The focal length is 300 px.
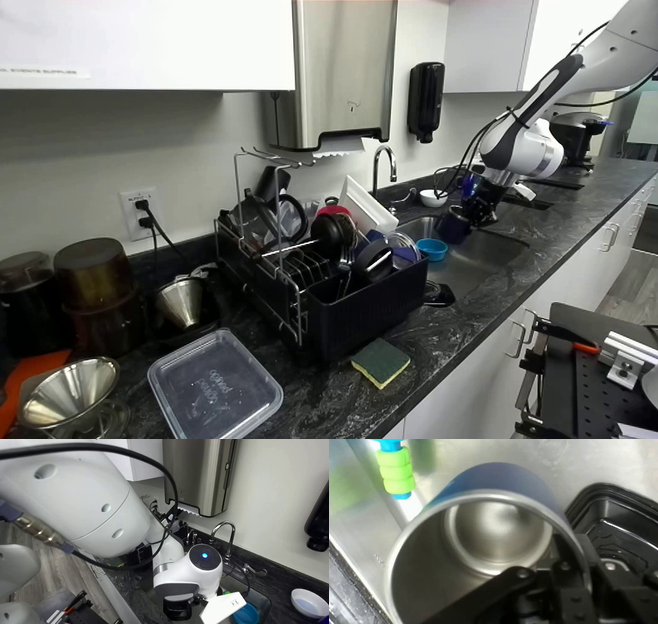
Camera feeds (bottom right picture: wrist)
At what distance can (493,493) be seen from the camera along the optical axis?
125 millimetres

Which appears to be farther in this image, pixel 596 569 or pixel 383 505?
pixel 383 505

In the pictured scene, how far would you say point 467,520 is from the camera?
0.705 ft

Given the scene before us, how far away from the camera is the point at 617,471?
32.8 centimetres

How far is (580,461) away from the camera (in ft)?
1.105

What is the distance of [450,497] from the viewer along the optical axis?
0.129 meters

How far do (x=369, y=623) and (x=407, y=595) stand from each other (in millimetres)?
264

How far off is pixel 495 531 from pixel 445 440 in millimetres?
208

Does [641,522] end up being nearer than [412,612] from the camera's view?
No

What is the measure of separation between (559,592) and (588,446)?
0.265m

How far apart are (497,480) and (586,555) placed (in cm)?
5.5

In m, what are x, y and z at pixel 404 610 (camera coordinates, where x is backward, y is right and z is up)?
(-0.156, -0.044, -0.039)

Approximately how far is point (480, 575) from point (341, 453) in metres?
0.285

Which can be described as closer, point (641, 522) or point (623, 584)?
point (623, 584)

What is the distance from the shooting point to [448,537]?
0.208 meters

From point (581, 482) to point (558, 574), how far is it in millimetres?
256

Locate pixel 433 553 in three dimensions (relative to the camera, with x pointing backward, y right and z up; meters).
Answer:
(-0.192, -0.038, -0.014)

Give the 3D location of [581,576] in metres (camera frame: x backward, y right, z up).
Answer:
(-0.121, 0.036, -0.019)

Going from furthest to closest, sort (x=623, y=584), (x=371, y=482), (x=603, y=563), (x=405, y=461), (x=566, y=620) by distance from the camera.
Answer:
(x=371, y=482) > (x=405, y=461) > (x=603, y=563) > (x=623, y=584) > (x=566, y=620)

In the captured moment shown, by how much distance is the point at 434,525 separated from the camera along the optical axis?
19.6 centimetres

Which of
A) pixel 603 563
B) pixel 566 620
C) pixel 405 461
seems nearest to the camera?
pixel 566 620

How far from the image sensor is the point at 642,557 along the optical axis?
32.5 centimetres

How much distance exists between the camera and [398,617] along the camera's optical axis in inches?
5.92
